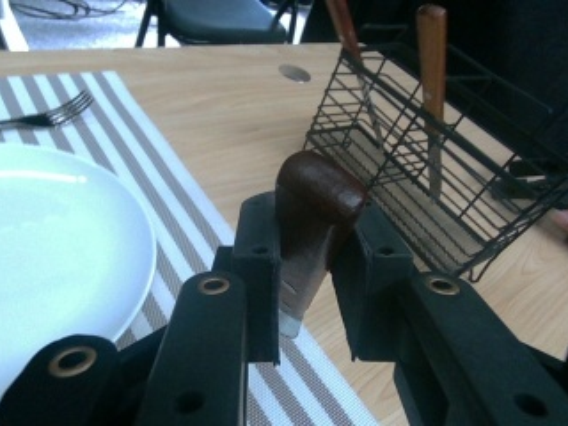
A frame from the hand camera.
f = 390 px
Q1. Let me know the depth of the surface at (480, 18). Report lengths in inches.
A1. From the lens, the surface at (480, 18) is about 51.0 in away.

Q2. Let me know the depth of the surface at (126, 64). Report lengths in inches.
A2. From the lens, the surface at (126, 64) is about 17.5 in away.

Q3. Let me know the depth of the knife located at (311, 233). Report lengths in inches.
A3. From the lens, the knife located at (311, 233) is about 3.5 in away.

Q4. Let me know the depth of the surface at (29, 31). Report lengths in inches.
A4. From the lens, the surface at (29, 31) is about 59.3 in away.

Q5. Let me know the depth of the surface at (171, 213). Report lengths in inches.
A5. From the lens, the surface at (171, 213) is about 12.3 in away.

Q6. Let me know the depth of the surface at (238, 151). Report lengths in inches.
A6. From the lens, the surface at (238, 151) is about 15.5 in away.

